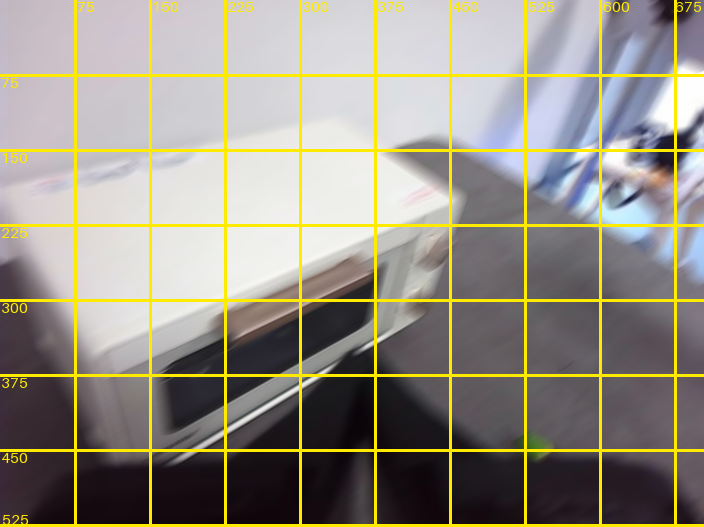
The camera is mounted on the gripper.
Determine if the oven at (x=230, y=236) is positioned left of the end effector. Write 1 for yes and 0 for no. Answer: 1
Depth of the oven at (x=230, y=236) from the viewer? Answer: 40.2cm
